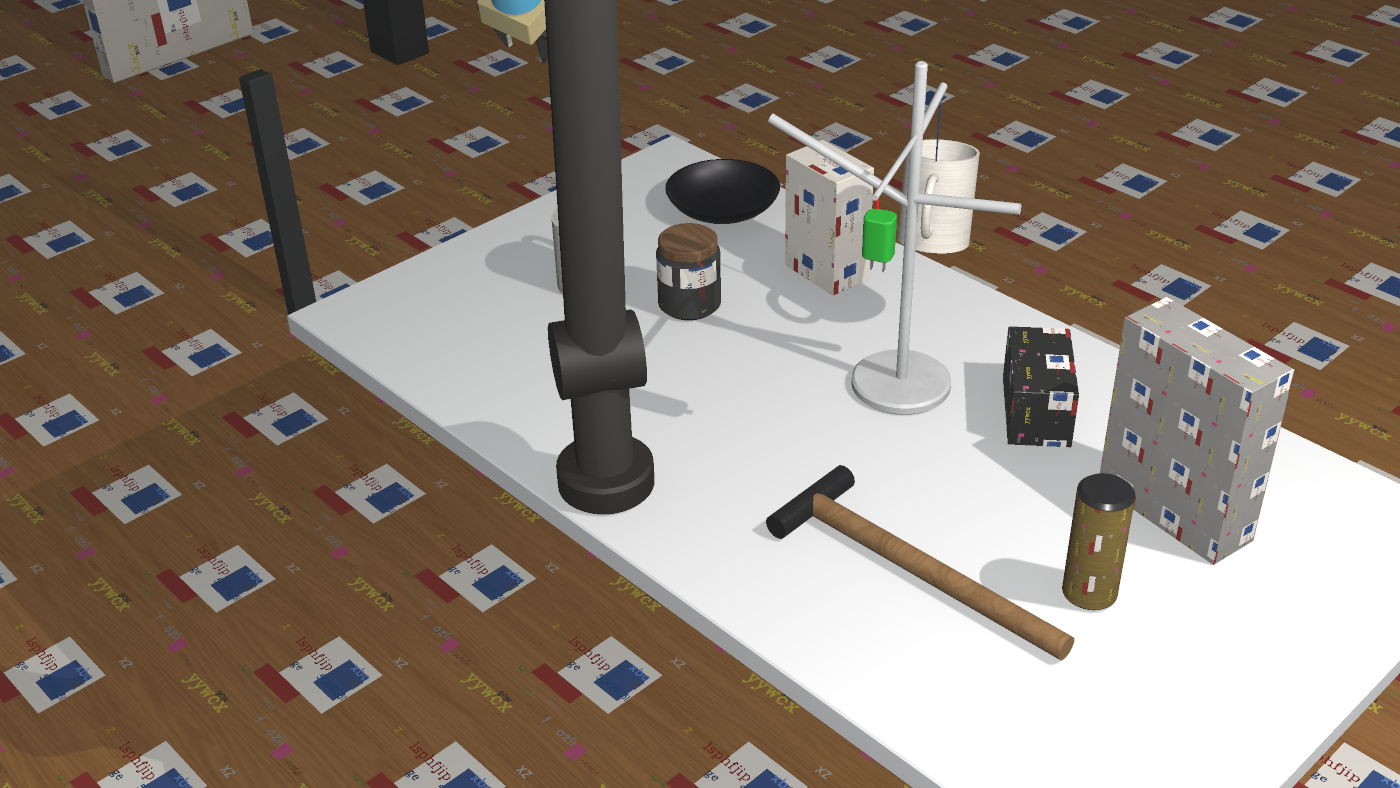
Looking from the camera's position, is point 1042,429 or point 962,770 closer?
point 962,770

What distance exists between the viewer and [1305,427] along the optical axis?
9.235ft

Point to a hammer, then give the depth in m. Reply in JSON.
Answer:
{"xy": [912, 560], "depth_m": 1.607}

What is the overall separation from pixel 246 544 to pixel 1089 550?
155.6 cm

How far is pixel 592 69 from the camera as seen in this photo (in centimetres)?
138.1

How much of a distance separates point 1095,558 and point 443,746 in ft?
3.61

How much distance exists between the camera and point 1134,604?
5.193ft

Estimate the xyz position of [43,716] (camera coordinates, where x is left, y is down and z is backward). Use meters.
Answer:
(0.941, 0.462, -2.347)

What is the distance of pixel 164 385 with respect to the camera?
298.7cm

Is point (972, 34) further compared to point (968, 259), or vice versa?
point (972, 34)

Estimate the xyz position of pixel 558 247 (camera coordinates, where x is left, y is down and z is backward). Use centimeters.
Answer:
(17.3, -17.9, -200.2)

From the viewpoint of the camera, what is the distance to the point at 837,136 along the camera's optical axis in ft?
12.13

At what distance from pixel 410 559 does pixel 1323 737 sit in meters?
1.53

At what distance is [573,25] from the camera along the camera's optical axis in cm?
135.1

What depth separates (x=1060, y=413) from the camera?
1751 mm

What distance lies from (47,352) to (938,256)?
1.73 m

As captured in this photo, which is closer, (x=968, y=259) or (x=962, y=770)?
(x=962, y=770)

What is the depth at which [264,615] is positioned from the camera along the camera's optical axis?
2502 millimetres
